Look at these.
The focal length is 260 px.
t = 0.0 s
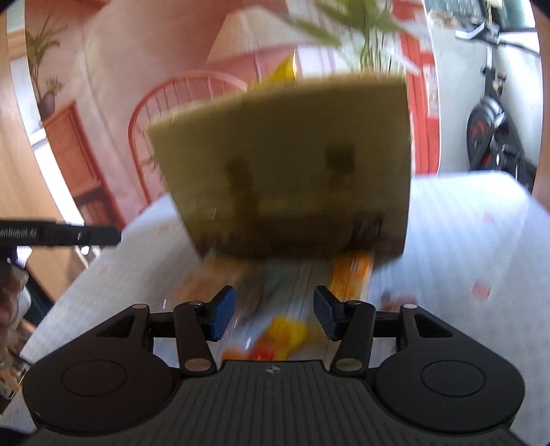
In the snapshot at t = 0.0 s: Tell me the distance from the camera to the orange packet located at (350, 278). Approx. 25.5 centimetres
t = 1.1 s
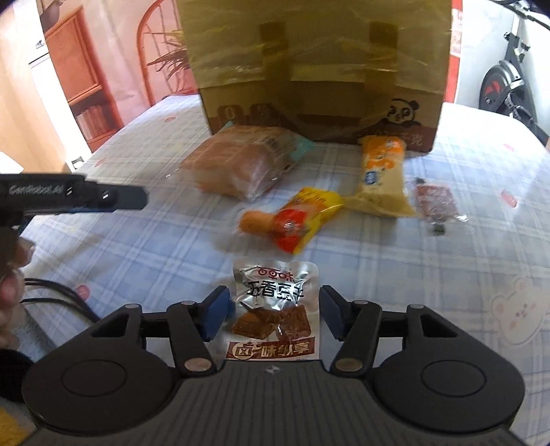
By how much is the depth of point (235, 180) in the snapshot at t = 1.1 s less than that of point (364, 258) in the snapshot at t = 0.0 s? 6.1 centimetres
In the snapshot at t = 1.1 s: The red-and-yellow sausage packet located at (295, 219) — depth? Approx. 19.1 centimetres
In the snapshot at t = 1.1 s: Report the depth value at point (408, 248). Approx. 17.9 centimetres
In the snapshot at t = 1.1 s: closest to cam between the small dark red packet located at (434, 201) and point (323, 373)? Point (323, 373)
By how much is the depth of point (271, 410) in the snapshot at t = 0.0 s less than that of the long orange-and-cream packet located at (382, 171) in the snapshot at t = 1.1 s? 16.0 centimetres
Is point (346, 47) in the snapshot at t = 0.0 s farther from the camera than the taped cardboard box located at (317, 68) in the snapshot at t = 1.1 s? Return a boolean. True
